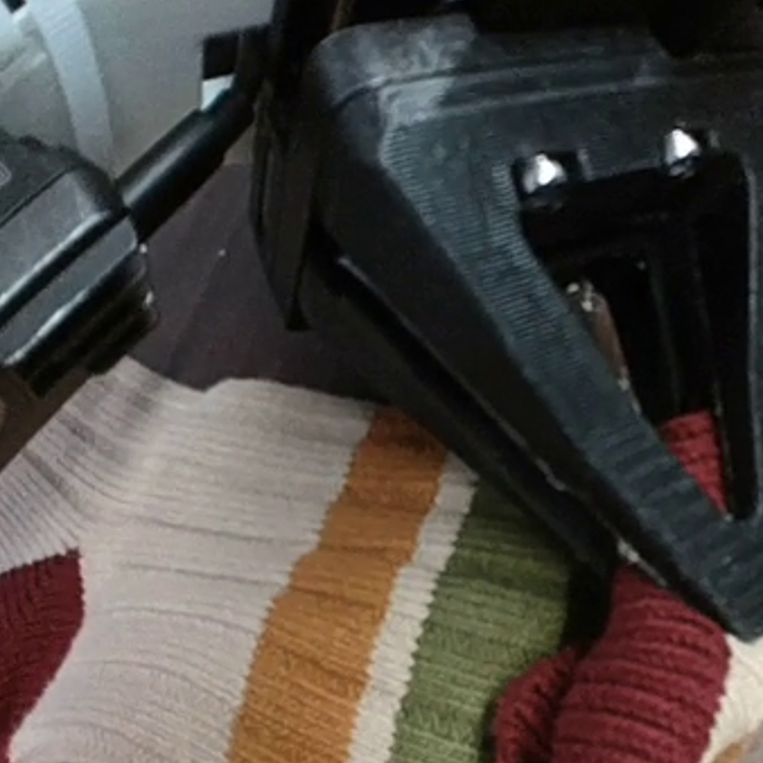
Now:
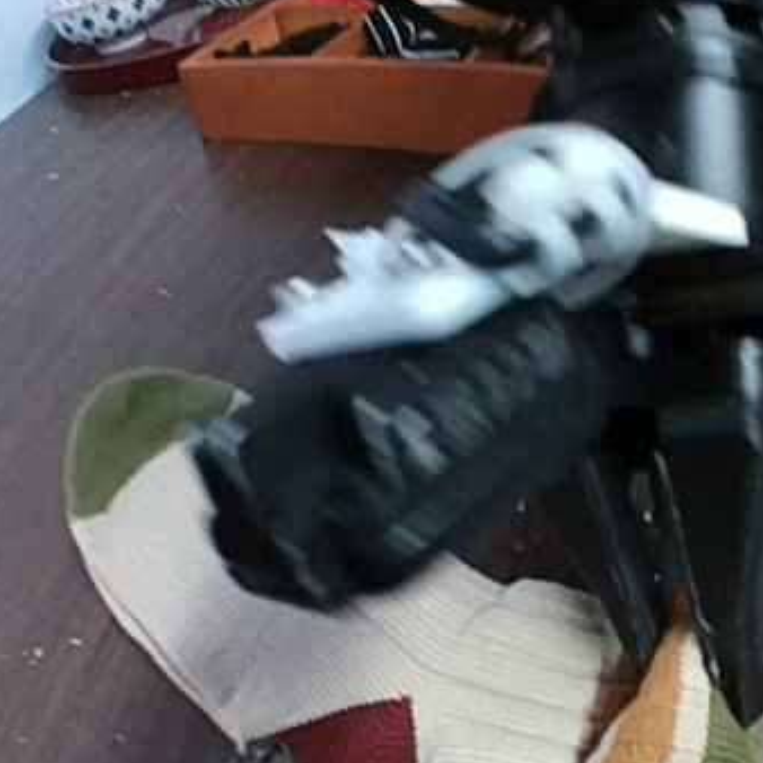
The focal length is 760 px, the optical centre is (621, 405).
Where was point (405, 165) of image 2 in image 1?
hidden
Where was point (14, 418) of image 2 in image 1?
out of view
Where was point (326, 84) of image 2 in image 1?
out of view
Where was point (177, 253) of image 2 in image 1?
hidden
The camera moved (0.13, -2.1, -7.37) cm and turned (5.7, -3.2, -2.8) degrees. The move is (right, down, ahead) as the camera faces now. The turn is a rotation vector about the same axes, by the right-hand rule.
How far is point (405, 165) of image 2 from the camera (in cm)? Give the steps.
Match in image 1: hidden, so can't triangulate
Estimated depth ≈ 35.1 cm
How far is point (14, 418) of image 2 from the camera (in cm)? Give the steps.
Match in image 1: out of view, so can't triangulate
Estimated depth ≈ 23.9 cm
